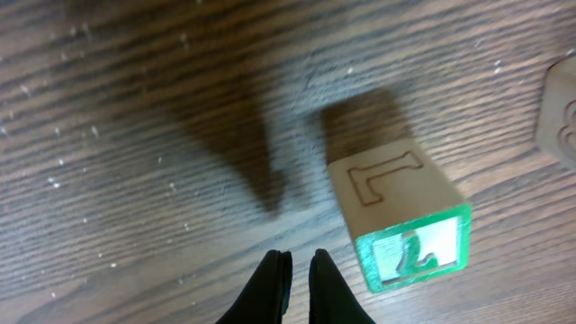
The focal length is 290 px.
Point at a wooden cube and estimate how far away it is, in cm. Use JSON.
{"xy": [407, 210], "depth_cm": 7.2}
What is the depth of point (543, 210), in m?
0.12
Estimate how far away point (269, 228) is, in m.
0.11
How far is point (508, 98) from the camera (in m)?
0.09
